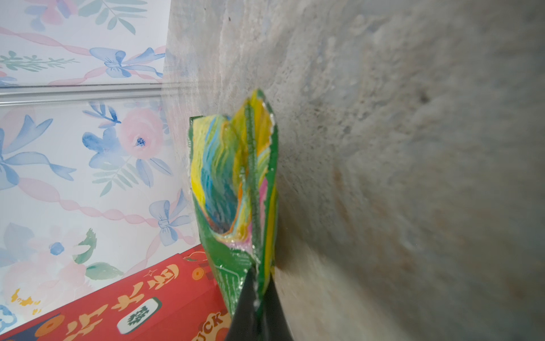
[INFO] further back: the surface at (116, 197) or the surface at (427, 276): surface at (116, 197)
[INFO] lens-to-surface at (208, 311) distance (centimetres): 17.8
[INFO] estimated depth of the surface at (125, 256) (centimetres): 57.3
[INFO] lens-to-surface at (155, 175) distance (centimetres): 61.5
